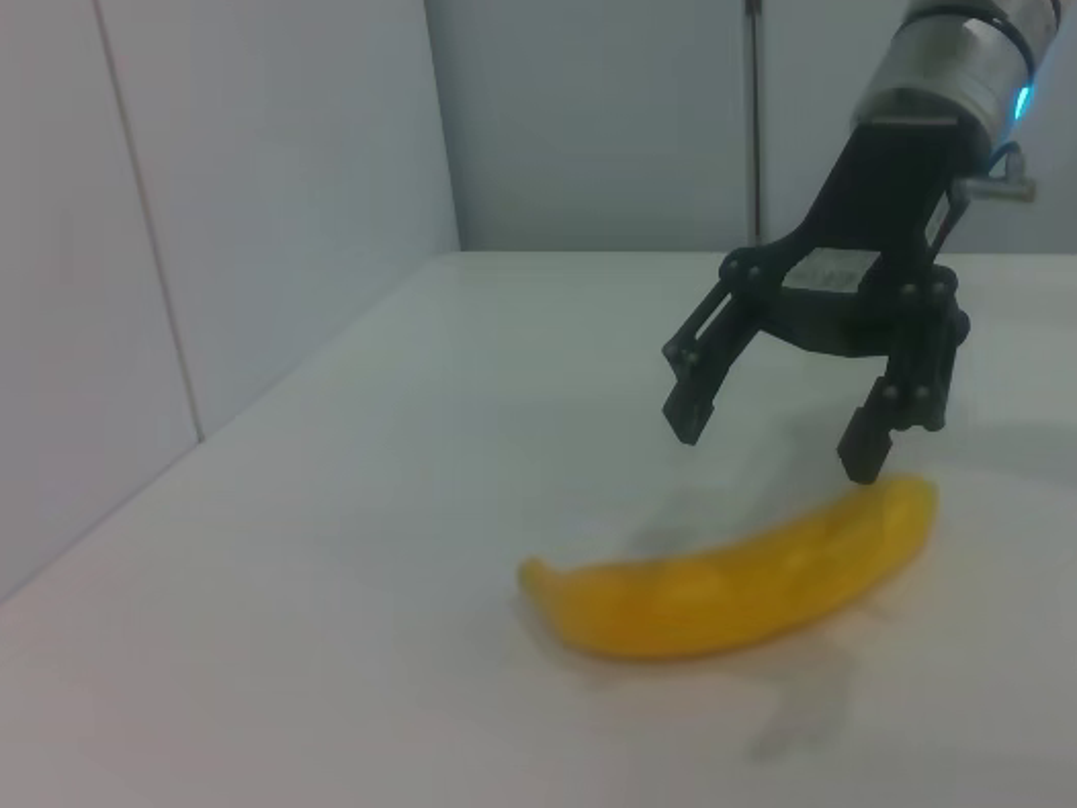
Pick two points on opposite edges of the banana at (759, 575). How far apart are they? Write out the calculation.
Actual size ~ 16.0 cm
Edges: (547, 623), (926, 538)
Size in the image = sqrt((926 - 547)**2 + (623 - 538)**2) = 388 px
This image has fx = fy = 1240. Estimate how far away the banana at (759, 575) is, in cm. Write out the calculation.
Distance = focal length * actual size / size in the image = 1240 * 16.0 / 388 = 51.1 cm
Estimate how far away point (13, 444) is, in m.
0.558
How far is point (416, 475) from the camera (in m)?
0.629
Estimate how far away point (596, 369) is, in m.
0.728
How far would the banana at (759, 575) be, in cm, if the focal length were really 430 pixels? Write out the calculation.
Distance = focal length * actual size / size in the image = 430 * 16.0 / 388 = 17.7 cm
